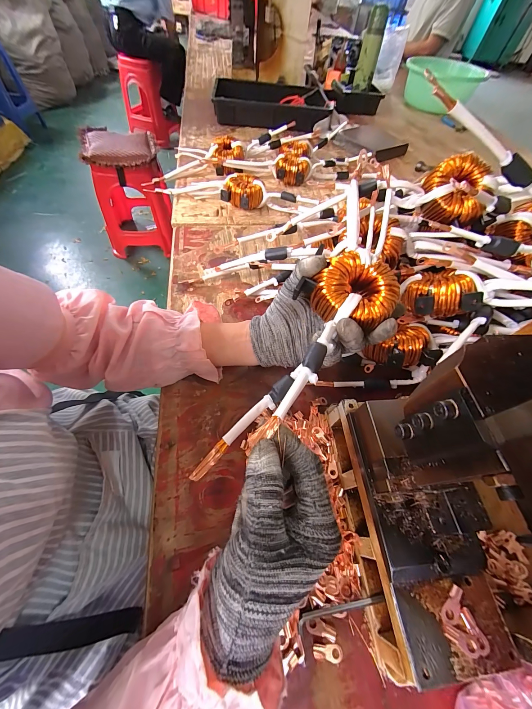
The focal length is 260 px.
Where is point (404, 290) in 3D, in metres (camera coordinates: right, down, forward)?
(0.183, -0.084, 0.345)

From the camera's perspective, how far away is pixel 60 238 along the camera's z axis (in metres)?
1.463

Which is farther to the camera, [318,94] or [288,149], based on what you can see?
[318,94]

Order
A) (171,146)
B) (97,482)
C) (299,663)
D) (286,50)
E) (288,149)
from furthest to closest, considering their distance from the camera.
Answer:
(171,146), (286,50), (288,149), (97,482), (299,663)

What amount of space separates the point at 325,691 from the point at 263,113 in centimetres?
113.4

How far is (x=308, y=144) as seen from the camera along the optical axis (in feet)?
2.154

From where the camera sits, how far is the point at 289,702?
207 millimetres

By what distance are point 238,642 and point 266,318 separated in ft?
0.819

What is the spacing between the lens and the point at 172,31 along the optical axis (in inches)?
69.71

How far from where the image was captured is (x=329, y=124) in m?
0.795

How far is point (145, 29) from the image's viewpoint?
1714 mm

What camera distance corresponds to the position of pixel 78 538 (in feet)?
0.928

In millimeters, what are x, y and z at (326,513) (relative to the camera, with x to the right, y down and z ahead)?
(38, 98, 162)

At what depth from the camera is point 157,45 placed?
174.2 cm

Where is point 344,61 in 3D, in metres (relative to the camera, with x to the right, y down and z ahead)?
(0.296, -1.106, 0.986)

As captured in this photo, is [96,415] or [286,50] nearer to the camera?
[96,415]

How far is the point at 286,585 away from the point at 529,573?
0.289 meters

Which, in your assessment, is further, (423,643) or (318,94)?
(318,94)

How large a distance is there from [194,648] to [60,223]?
2024mm

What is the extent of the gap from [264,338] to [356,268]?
0.118m

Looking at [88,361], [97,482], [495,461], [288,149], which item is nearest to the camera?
[495,461]

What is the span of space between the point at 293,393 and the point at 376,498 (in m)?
0.129

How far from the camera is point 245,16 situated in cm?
83.4
